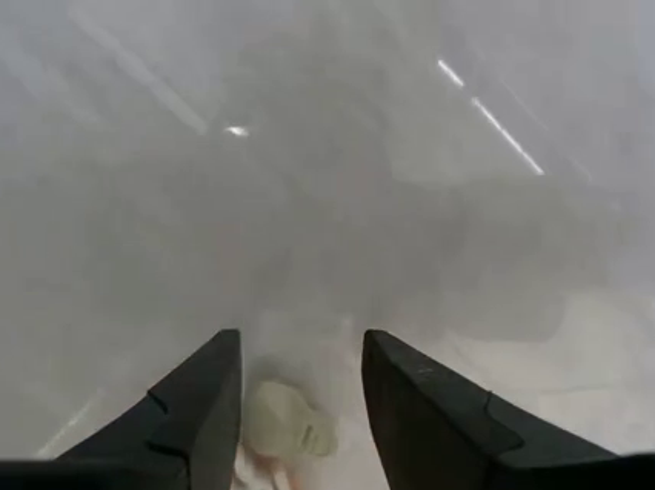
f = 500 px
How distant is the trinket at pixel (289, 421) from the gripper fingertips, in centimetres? approximately 2.1 centimetres
